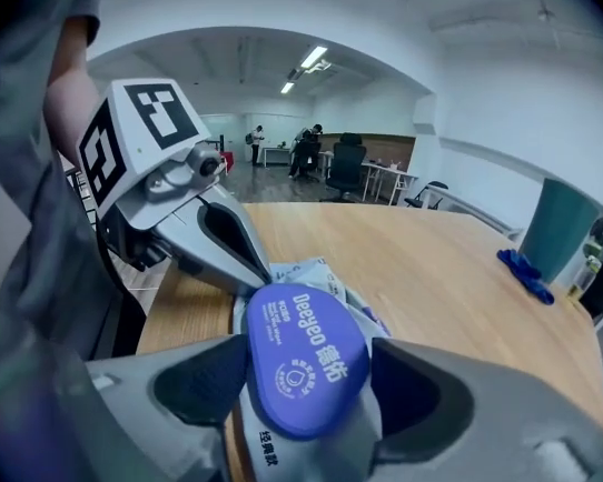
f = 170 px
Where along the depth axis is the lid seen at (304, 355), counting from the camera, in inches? around 3.2 inches
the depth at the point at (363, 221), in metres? around 0.357 metres
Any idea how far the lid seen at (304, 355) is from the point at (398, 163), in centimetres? around 322.7 centimetres
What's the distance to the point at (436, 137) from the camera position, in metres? around 1.911 metres
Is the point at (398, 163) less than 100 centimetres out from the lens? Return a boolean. false
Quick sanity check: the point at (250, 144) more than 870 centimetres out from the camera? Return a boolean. false
